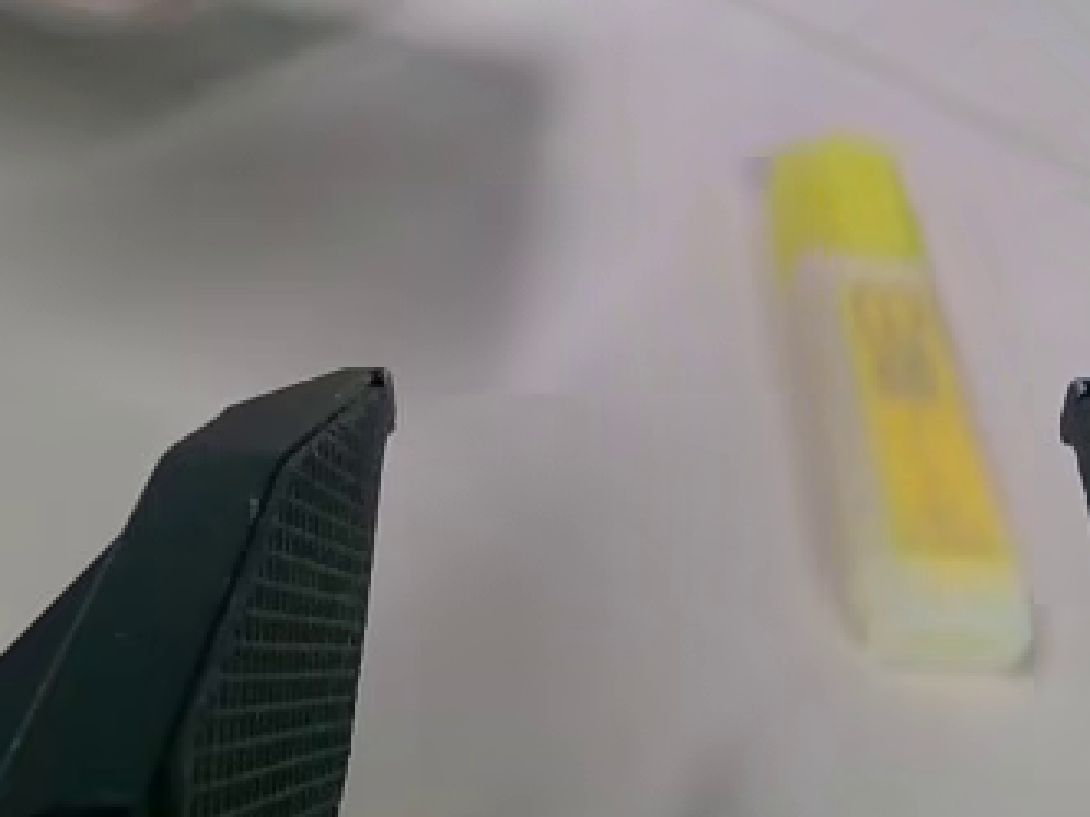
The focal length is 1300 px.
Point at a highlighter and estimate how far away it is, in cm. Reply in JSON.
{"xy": [897, 438], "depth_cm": 19.4}
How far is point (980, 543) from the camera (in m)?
0.183
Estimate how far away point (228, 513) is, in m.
0.071
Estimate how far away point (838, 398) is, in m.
0.201
